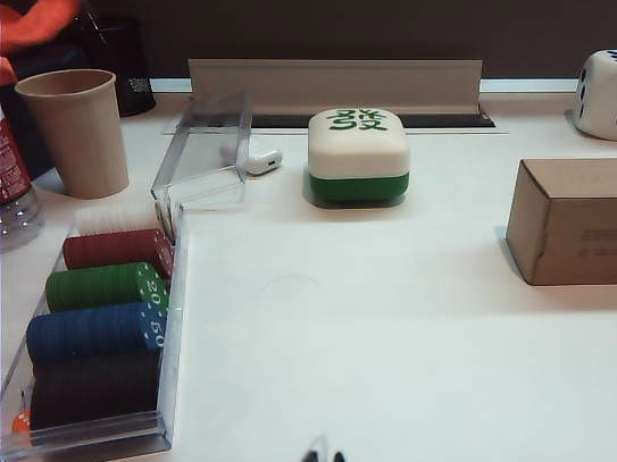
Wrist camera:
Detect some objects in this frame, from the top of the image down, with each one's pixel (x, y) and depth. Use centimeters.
- brown paper cup: [76, 114], 41.0 cm
- white earbud: [259, 161], 49.4 cm
- plastic bottle: [21, 216], 38.7 cm
- red poker chip: [152, 246], 32.9 cm
- blue poker chip: [111, 329], 26.1 cm

